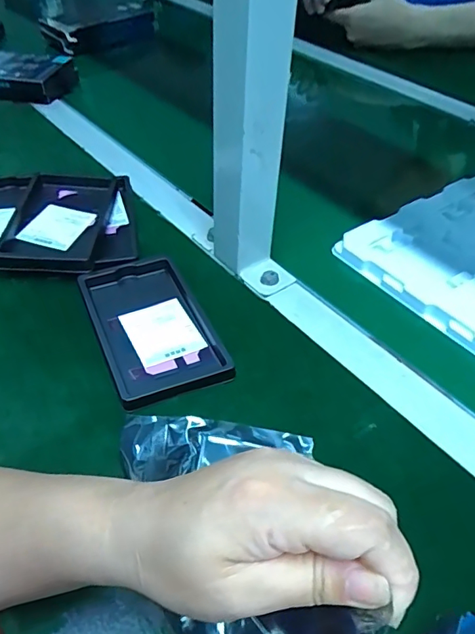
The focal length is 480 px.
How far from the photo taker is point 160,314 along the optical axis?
0.429 meters

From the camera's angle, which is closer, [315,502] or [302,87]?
[315,502]

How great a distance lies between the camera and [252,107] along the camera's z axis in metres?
0.392

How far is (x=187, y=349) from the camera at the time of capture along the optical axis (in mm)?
394

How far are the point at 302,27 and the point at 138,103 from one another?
372 mm

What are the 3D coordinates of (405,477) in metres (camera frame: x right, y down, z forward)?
(0.116, 0.116, 0.329)

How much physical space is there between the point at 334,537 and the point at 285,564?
0.023 m

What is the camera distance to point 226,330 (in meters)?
0.419

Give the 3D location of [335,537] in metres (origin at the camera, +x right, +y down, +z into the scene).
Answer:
(0.031, 0.071, 0.144)

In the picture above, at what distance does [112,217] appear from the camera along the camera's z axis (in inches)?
20.95

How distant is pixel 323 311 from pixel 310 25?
2.714ft

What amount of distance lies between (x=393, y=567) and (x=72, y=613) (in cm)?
19.4

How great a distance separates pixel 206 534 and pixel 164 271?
34.3cm

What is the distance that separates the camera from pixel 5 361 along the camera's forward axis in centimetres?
38.1

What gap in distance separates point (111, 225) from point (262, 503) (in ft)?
1.425

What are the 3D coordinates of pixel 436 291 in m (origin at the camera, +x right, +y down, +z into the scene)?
(0.177, -0.015, 0.464)

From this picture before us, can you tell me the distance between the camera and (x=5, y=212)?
0.539 meters

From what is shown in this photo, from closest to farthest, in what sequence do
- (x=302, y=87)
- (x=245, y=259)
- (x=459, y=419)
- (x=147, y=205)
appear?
(x=459, y=419) < (x=245, y=259) < (x=147, y=205) < (x=302, y=87)

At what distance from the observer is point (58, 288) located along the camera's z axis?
44.7 centimetres

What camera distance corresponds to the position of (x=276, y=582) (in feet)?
0.493

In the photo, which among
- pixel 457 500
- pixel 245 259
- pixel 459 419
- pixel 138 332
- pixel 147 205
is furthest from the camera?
pixel 147 205

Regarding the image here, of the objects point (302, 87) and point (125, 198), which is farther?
point (302, 87)

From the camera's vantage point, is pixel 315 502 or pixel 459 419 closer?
pixel 315 502
